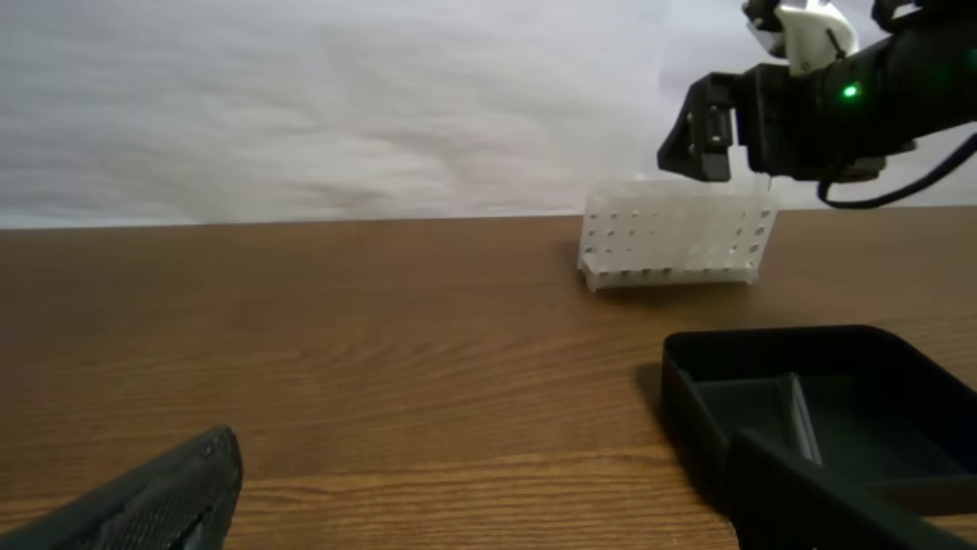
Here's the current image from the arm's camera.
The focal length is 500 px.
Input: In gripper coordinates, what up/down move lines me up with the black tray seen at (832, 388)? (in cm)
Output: Down 16.7 cm
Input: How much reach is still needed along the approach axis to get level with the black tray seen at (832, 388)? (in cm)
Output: About 23.9 cm
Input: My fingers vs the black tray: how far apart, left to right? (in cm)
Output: Right 25.3 cm
